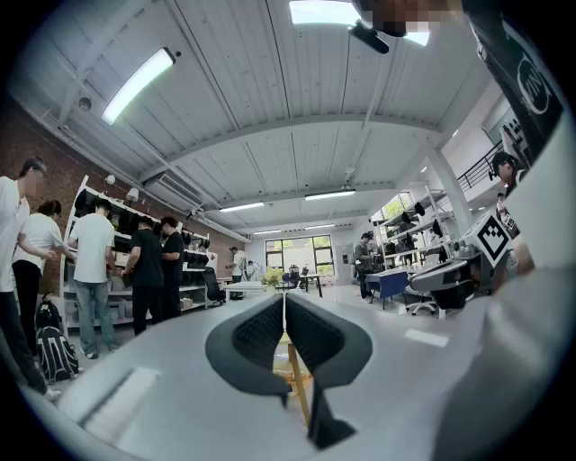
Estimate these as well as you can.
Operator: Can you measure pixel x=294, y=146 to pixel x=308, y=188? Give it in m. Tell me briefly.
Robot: Around 1.40 m.
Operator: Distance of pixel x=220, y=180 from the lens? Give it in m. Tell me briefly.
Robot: Approximately 2.78 m.
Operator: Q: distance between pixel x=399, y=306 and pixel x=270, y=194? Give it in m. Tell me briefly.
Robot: Roughly 3.84 m.
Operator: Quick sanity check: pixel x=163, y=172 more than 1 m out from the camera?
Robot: Yes.
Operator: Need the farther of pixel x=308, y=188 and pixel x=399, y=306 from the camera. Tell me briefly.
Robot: Pixel x=308, y=188.
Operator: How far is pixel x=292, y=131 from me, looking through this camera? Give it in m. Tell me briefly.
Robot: Around 1.59 m.
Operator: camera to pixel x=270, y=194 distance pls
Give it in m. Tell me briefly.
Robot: About 3.52 m.
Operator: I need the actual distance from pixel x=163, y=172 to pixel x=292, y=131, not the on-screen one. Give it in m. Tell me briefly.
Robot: Close to 2.46 m.
